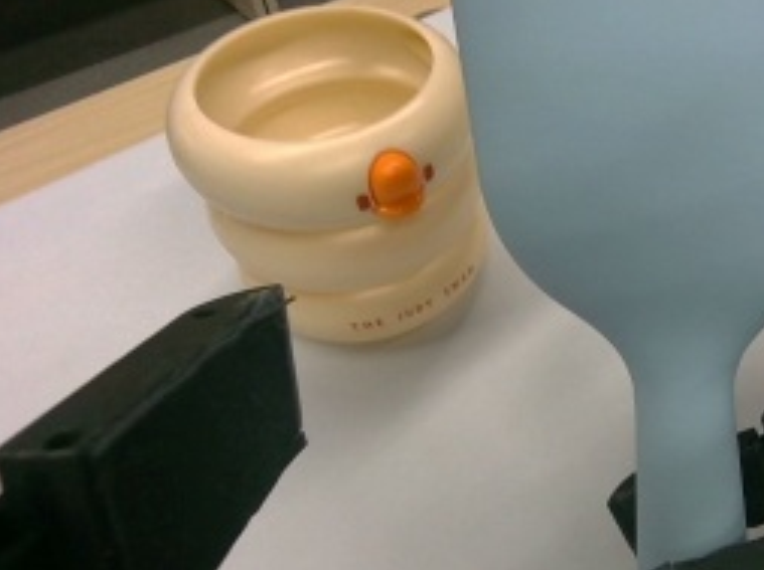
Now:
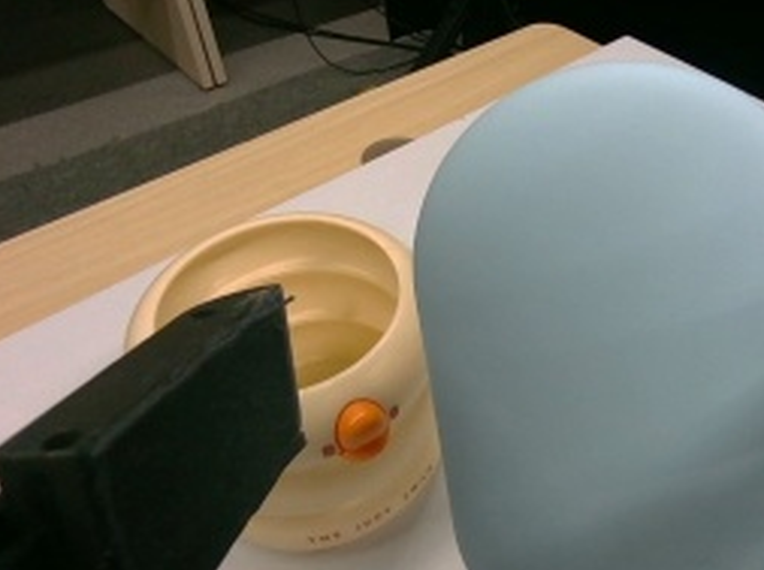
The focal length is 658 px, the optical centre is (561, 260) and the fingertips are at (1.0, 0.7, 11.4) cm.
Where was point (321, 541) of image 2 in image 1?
[364, 328]
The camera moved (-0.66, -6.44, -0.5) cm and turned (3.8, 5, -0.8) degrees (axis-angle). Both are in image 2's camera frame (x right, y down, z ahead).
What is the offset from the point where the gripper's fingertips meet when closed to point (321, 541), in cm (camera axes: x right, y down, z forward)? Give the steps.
Same point in image 1: (364, 328)
Lens distortion: small
Without the rotation = (364, 328) rotated by (-3.8, -5, 0.8) degrees = (296, 372)
Disparity in y = 372 - 541 = -169 px
Pixels from centre = 372 - 260 = 112 px
Depth = (focal length × move down - pixels from centre × move ahead) / disparity = (658 × (-6.44) - 112 × (-0.5)) / (-169) = (-4237.52 - (-56)) / (-169) = -4181.52 / (-169) = 24.7 cm
Right of the camera ≈ -9.1 cm
Down from the camera ≈ 10.7 cm
From the fingertips = (right, down, depth) - fingertips = (-9.1, 10.7, 24.7) - (1.0, 0.7, 11.4) = (-10.1, 10.0, 13.3) cm
If I closed now, would that point be between the fingertips? no
